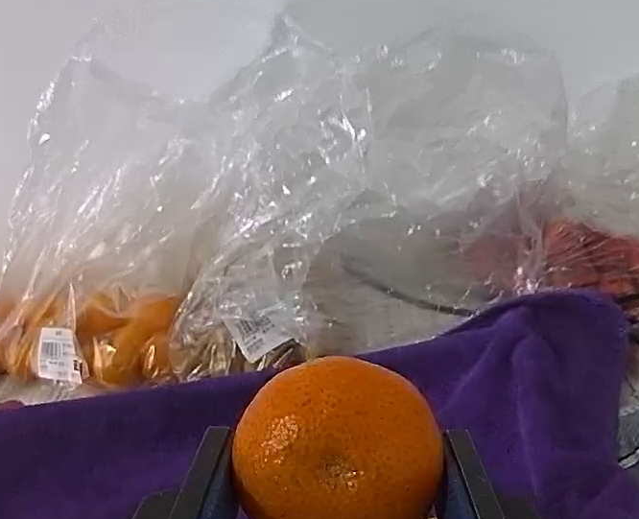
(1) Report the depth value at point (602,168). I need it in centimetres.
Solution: ~35.2 cm
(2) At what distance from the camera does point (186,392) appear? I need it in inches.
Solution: ~11.9 in
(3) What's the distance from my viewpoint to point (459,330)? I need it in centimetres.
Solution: ~30.3 cm
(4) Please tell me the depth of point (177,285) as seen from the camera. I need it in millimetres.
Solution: ~391 mm
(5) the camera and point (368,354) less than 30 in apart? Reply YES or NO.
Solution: YES
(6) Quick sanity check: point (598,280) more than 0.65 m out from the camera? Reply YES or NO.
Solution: NO
